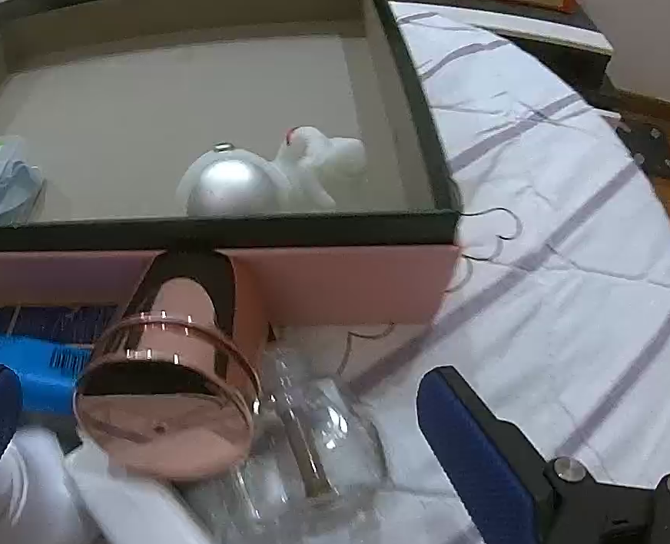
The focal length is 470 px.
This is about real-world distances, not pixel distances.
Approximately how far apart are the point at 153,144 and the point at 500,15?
102.0cm

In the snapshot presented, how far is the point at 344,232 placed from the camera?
0.137 m

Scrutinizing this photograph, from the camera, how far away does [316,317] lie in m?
0.171

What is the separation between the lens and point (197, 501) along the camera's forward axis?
5.39 inches

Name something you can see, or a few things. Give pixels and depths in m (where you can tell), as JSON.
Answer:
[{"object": "rose-gold cylinder", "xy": [171, 394], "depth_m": 0.097}, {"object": "silver ball", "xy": [225, 187], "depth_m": 0.155}, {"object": "clear bottle", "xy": [317, 456]}, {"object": "striped cloth", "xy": [571, 263], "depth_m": 0.193}, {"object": "white toy", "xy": [317, 164], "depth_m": 0.151}]

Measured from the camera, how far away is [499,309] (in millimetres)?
181

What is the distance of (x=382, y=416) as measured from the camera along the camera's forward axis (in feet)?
0.516

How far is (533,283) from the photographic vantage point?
0.187 m

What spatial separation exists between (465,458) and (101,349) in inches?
3.35

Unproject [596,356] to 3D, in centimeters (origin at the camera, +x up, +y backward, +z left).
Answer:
(-3.5, -16.9, -10.8)

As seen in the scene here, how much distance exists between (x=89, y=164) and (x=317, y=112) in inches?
4.90

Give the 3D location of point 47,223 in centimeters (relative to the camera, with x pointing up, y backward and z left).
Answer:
(1.4, -12.8, 8.9)

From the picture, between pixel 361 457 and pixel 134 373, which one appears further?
pixel 361 457

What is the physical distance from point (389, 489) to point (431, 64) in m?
0.236

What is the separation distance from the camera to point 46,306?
0.535 ft

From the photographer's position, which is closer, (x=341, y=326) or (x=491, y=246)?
(x=341, y=326)

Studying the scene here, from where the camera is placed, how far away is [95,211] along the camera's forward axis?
201mm

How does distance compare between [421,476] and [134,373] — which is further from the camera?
[421,476]
